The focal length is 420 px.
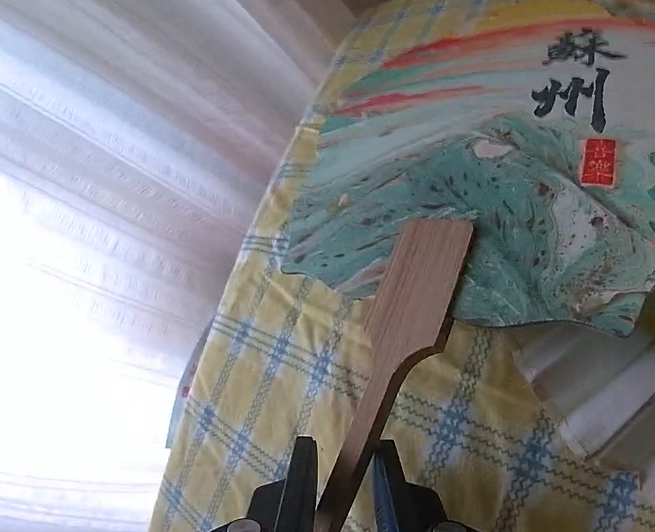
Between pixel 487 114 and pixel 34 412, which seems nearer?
pixel 487 114

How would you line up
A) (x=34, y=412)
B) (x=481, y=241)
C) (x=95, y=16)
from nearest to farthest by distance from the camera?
(x=481, y=241), (x=95, y=16), (x=34, y=412)

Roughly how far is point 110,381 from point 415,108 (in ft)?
1.237

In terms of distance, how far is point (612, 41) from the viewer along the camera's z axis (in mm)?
135

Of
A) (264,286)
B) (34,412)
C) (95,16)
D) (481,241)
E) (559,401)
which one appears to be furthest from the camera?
(34,412)

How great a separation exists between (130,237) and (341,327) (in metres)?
0.290

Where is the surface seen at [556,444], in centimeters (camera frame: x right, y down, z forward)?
(6.5, 4.8, 9.9)

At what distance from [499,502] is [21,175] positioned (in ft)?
1.218

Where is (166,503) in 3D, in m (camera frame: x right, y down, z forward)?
(-0.088, 0.123, 0.188)

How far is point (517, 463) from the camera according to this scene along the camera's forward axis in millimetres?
104

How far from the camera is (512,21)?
18.2 cm

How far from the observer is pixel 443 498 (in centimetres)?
11.2

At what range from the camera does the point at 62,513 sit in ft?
1.083

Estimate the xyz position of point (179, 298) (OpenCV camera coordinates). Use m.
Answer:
(-0.158, 0.031, 0.434)

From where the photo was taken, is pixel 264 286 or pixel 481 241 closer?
pixel 481 241

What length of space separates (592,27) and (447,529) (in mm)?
208

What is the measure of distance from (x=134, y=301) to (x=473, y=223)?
0.364 m

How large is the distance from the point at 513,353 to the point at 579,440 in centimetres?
3.2

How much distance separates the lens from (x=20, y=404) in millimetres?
309

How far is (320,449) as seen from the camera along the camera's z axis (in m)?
0.146

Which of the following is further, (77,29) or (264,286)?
(77,29)

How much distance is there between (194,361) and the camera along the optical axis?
427 mm

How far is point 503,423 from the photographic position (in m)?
0.112
